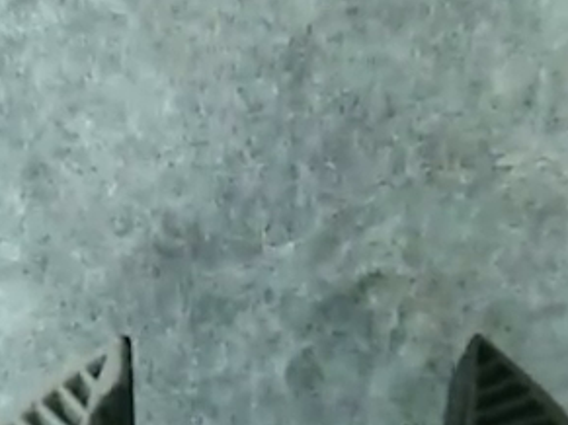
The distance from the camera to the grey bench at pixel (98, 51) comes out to 163 millimeters.
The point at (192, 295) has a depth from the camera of 158 millimeters.
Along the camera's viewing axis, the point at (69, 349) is 156 millimeters out.
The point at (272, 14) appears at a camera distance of 165 millimeters.
